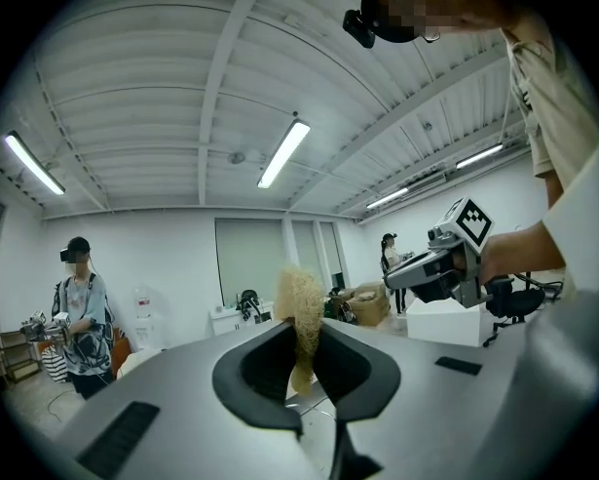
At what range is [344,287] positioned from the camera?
4.340 metres

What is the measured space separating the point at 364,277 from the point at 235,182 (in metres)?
4.621

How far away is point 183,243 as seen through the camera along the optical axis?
2.274 metres

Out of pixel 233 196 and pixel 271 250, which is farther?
pixel 271 250

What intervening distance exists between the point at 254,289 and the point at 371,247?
4.299m

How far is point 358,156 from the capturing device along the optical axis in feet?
7.409

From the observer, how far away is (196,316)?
2045mm

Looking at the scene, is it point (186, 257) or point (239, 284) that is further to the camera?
point (239, 284)

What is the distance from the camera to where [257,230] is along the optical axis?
10.753 ft

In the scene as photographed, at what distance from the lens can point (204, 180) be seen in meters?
1.844

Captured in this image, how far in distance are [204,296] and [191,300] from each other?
0.781ft

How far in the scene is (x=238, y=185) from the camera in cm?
249.9

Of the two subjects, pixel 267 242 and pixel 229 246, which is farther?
pixel 267 242

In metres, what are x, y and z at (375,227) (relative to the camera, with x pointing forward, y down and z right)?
(4.989, -0.456, 2.757)

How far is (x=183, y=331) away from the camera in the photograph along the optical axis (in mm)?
1837

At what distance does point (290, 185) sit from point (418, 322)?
298.5 centimetres

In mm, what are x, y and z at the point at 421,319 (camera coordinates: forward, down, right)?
(1127, 803, 1246)

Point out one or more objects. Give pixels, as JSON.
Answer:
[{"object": "loofah scrubber", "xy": [300, 305]}]
